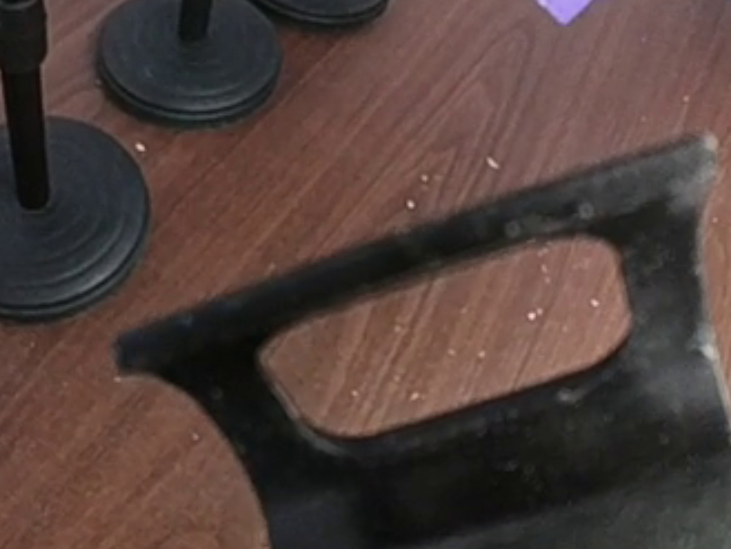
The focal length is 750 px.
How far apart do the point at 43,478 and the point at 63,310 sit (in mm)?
77

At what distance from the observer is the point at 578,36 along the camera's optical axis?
1.760ft

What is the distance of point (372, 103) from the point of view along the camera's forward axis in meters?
0.444

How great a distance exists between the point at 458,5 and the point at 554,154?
5.42 inches

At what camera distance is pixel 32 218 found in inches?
12.97

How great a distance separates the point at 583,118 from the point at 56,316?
1.175 ft

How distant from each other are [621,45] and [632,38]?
1.9 cm

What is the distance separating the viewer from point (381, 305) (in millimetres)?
380

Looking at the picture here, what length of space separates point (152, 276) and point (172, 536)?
0.126m

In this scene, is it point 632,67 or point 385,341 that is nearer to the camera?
point 385,341

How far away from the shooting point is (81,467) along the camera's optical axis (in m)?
0.301

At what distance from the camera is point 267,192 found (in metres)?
0.394

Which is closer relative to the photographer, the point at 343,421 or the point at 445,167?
the point at 343,421

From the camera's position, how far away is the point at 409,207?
413mm

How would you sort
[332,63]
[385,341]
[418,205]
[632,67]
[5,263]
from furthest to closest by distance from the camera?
[632,67], [332,63], [418,205], [385,341], [5,263]

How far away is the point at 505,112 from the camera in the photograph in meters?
0.472

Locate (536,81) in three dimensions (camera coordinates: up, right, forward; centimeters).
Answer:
(13.3, 11.8, 49.6)

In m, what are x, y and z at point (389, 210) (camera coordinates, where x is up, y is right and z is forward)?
(0.035, 0.013, 0.410)

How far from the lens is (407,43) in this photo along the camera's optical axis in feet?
1.576

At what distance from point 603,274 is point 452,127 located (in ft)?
0.418

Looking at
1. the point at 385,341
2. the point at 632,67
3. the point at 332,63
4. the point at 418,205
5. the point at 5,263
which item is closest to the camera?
the point at 5,263

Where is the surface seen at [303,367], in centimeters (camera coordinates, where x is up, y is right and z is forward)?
(-4.4, -2.9, 35.2)

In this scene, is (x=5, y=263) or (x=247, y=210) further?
(x=247, y=210)
